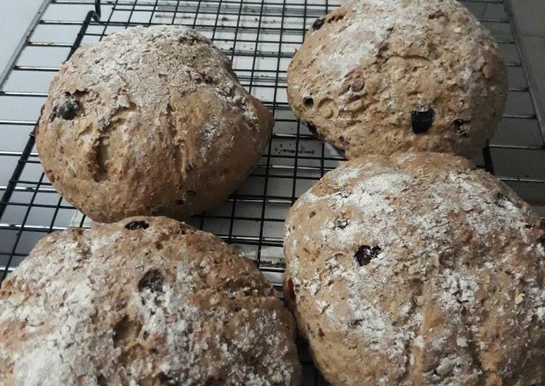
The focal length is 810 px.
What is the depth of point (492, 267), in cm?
35.3
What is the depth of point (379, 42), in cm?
42.0
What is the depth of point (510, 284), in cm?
34.9
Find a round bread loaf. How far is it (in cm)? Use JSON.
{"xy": [149, 125], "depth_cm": 40.0}
